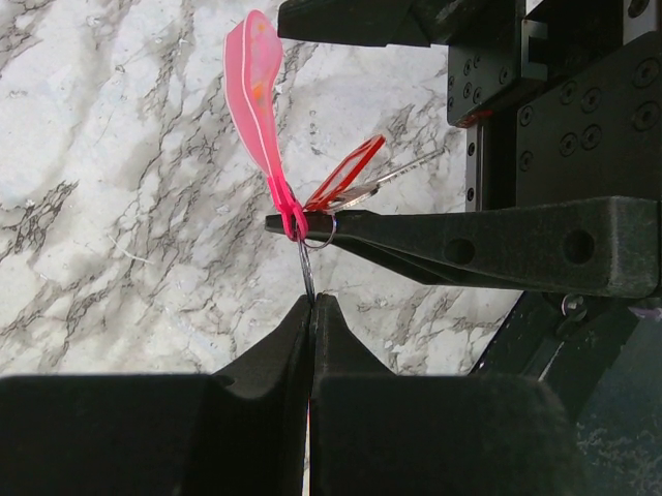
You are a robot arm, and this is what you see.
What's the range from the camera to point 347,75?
15.2 in.
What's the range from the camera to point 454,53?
7.1 in.
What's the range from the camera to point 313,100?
14.8 in.
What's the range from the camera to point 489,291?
15.9 in.
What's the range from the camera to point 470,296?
15.6 in.
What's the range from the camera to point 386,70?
15.5 in.
